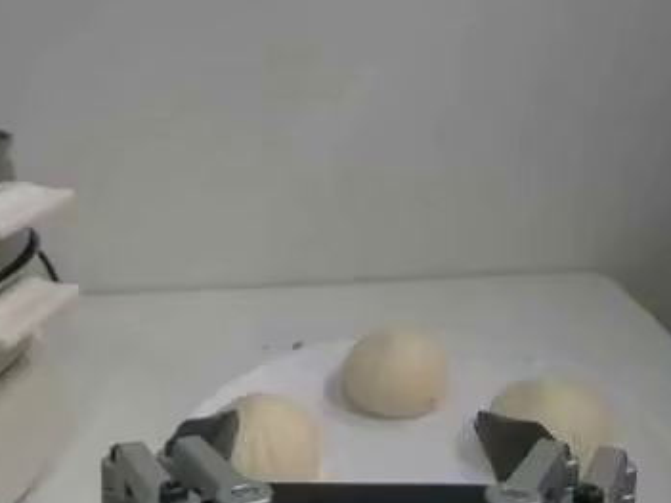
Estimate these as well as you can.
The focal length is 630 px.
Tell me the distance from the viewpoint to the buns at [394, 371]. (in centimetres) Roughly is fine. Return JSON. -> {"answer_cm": 45}
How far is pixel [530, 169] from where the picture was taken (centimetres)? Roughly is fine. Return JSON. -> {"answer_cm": 68}
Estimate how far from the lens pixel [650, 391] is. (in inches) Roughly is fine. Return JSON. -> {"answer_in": 20}
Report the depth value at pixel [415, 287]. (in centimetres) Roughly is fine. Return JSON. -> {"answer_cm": 72}
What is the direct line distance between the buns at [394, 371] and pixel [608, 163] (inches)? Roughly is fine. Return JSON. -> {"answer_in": 15}
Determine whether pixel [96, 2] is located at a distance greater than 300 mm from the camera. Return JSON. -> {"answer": true}
